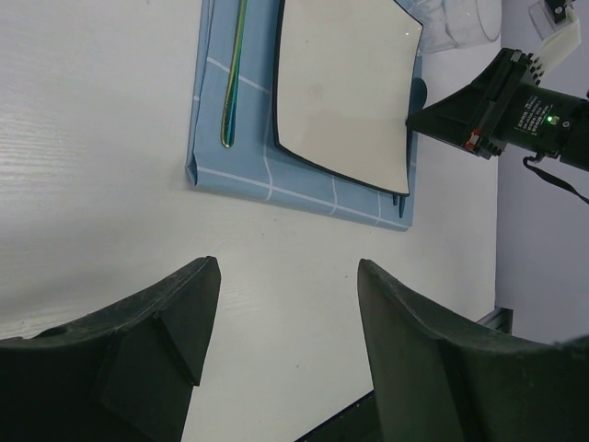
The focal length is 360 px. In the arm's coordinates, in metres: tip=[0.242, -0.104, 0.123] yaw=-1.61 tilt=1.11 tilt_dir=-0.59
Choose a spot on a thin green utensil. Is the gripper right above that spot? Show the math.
Thin green utensil: pixel (227, 123)
Going straight down, the gripper lands at: (160, 245)
Error right in the picture: about 0.050 m
Error up in the picture: about 0.088 m
Picture right, in the arm's axes = (cos(yaw), sin(yaw)) = (cos(-1.61), sin(-1.61)) = (-0.039, -0.999)
Picture up, in the arm's axes = (-sin(yaw), cos(yaw)) = (0.999, -0.039)
Move = error right * picture right + error up * picture up = 0.050 * (-0.039, -0.999) + 0.088 * (0.999, -0.039) = (0.086, -0.053) m
Target = tip + move = (0.242, -0.104) + (0.086, -0.053) = (0.328, -0.157) m
Distance to move = sqrt(0.086^2 + (-0.053)^2) = 0.101 m
Lined up (within 0.02 m)? 0.101 >= 0.02, so no
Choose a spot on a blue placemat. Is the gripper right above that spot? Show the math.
Blue placemat: pixel (252, 170)
Going straight down, the gripper lands at: (160, 245)
Error right in the picture: about 0.068 m
Error up in the picture: about 0.055 m
Picture right, in the arm's axes = (cos(yaw), sin(yaw)) = (cos(-1.61), sin(-1.61)) = (-0.039, -0.999)
Picture up, in the arm's axes = (-sin(yaw), cos(yaw)) = (0.999, -0.039)
Move = error right * picture right + error up * picture up = 0.068 * (-0.039, -0.999) + 0.055 * (0.999, -0.039) = (0.052, -0.070) m
Target = tip + move = (0.242, -0.104) + (0.052, -0.070) = (0.294, -0.174) m
Distance to move = sqrt(0.052^2 + (-0.070)^2) = 0.087 m
Lined up (within 0.02 m)? 0.087 >= 0.02, so no
